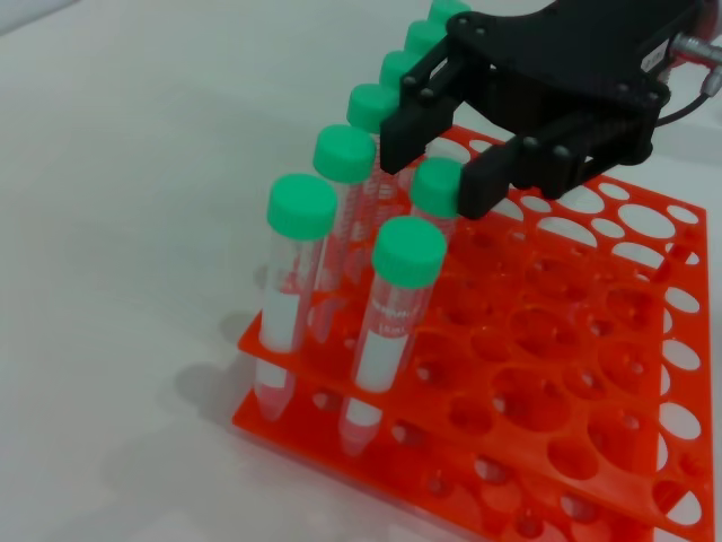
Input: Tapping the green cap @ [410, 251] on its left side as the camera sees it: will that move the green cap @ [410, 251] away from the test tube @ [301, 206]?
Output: Yes.
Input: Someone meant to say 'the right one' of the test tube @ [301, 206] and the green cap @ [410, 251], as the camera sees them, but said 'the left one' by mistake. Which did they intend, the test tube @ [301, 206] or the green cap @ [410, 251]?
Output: The green cap.
